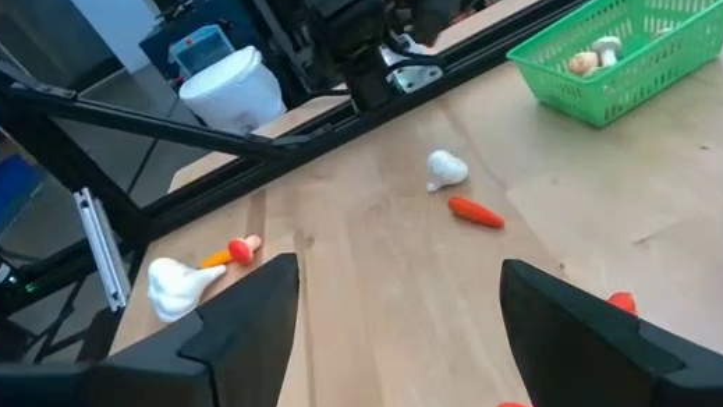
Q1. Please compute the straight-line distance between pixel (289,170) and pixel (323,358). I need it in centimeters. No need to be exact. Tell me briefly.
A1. They're about 30 centimetres apart.

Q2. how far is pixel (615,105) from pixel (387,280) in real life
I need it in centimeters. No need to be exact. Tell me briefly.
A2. 23 centimetres or so.

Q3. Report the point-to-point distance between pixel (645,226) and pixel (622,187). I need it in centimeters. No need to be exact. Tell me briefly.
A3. That's roughly 4 centimetres.

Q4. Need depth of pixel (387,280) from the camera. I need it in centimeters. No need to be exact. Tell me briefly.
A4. Pixel (387,280) sits about 36 centimetres away.

